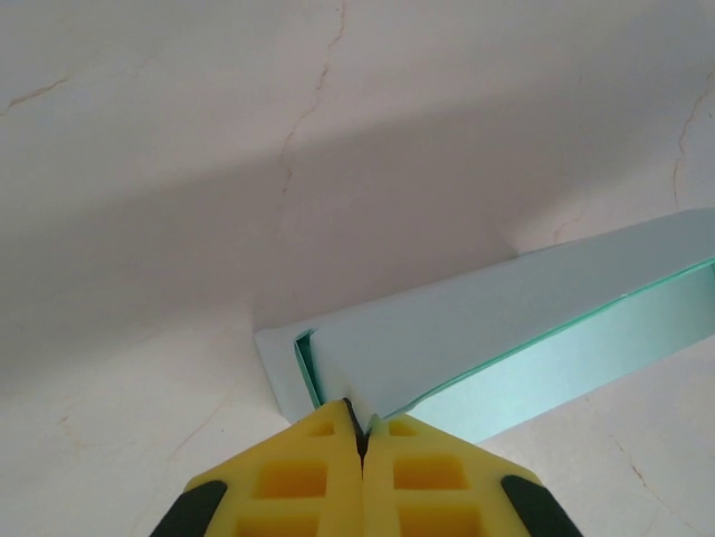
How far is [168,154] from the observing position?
0.205m

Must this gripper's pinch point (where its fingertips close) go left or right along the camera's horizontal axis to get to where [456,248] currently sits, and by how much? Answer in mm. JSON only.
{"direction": "right", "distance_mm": 52}

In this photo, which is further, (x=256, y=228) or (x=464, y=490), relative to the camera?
(x=256, y=228)

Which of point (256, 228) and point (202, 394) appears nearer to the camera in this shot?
point (202, 394)

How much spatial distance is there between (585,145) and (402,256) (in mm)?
157

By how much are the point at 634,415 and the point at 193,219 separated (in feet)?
0.882

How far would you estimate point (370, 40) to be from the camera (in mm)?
251

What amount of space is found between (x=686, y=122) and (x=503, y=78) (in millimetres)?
159

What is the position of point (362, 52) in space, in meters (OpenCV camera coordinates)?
(0.002, -0.122, 0.248)

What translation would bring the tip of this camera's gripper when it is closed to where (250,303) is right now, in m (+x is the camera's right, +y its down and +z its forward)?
(-0.051, -0.018, 0.110)

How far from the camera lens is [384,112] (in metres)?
0.245

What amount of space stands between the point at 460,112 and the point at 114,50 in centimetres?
18.5

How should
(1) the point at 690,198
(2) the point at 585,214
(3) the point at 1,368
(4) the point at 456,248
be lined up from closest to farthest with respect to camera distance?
(3) the point at 1,368, (4) the point at 456,248, (2) the point at 585,214, (1) the point at 690,198

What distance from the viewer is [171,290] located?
194mm

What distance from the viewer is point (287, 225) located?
0.708ft

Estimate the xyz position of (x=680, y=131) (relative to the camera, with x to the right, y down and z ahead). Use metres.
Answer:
(0.236, -0.100, 0.318)

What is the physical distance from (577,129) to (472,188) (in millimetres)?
97

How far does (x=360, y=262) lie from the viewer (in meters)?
0.224

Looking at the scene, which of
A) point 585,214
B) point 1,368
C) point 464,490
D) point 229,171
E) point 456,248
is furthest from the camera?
point 585,214

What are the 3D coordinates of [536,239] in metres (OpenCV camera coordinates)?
(0.106, -0.017, 0.260)

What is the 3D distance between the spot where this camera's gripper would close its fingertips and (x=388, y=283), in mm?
136

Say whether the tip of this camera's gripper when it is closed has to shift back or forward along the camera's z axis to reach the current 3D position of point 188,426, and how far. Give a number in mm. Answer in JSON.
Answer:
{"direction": "forward", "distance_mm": 93}

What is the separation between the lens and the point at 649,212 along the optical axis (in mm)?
293

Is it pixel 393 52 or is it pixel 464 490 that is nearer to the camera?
pixel 464 490

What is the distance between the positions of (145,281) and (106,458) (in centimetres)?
7.3

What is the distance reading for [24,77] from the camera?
0.193m

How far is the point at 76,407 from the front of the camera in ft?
0.576
